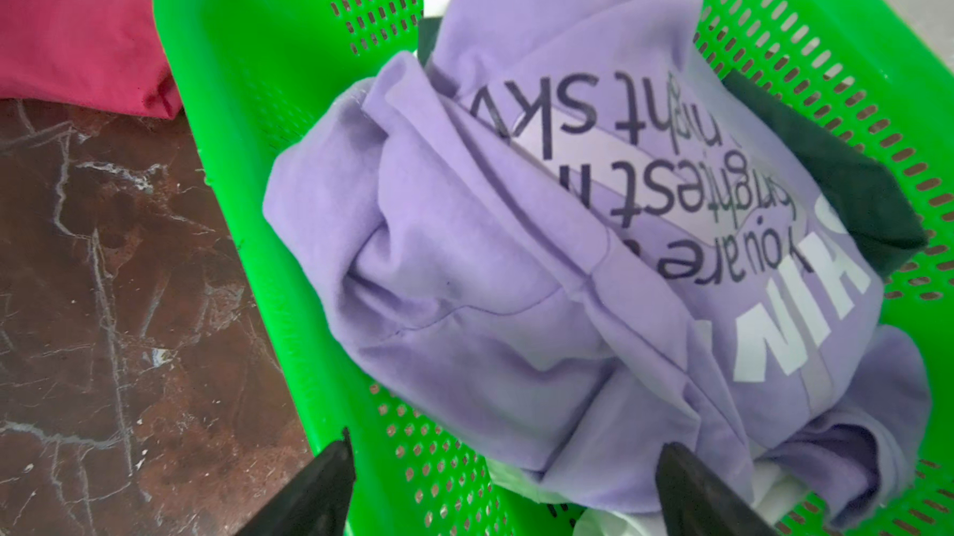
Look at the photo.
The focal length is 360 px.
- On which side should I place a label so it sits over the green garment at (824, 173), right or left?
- Right.
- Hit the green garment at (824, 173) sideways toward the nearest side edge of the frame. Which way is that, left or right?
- Right.
